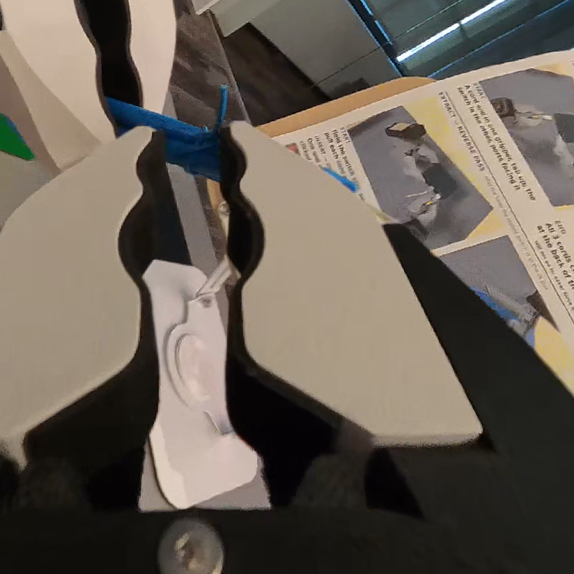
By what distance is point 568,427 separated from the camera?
2.98 inches

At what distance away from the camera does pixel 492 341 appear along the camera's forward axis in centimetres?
8.4

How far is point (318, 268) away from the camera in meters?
0.090

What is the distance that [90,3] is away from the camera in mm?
145

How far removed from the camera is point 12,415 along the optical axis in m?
0.067

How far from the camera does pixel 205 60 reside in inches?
121.62

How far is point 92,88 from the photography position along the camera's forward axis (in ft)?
0.427

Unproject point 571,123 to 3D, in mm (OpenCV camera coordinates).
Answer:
(230, -142, 488)

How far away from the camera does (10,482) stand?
0.212 feet

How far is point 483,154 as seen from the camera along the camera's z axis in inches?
18.74
